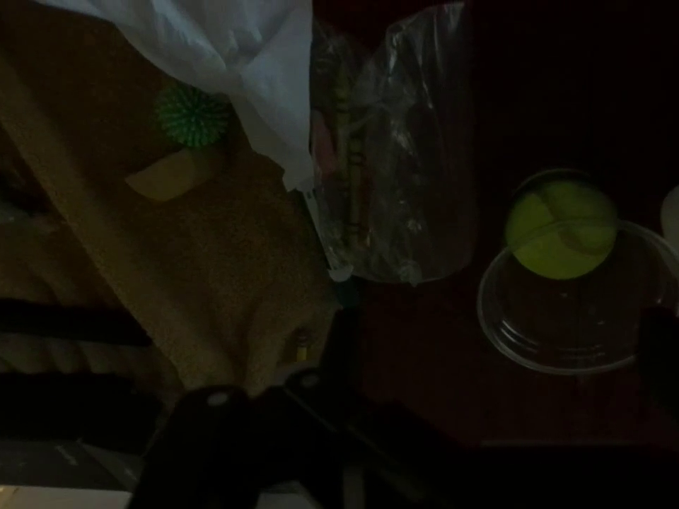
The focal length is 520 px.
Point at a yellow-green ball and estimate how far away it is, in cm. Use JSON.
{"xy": [566, 252], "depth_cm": 28.4}
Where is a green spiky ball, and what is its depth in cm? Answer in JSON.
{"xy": [192, 114], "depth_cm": 29.0}
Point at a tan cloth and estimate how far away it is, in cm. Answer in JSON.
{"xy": [207, 259], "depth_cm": 38.1}
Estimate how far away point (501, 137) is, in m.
0.306
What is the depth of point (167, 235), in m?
0.373
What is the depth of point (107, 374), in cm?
47.3
